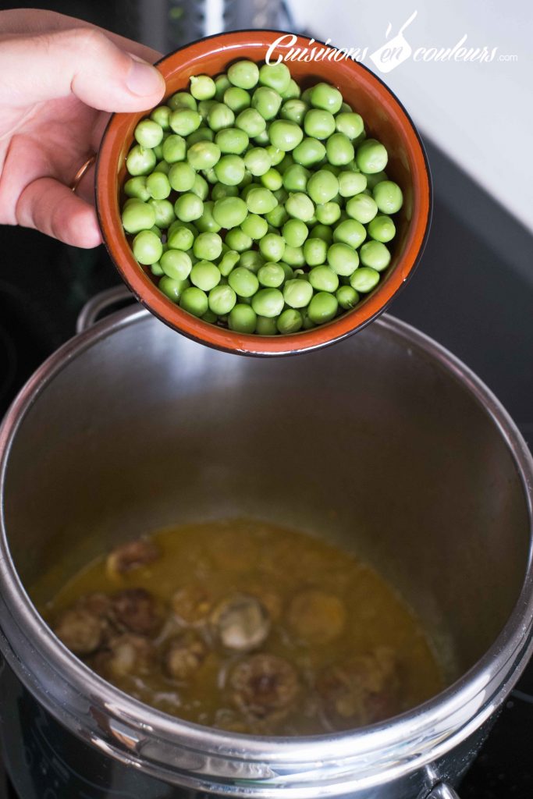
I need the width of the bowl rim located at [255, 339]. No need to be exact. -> 12 centimeters
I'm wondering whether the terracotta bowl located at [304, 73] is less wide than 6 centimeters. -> no
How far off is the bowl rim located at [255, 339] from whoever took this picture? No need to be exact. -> 44 centimeters
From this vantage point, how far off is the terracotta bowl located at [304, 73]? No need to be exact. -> 47 centimeters
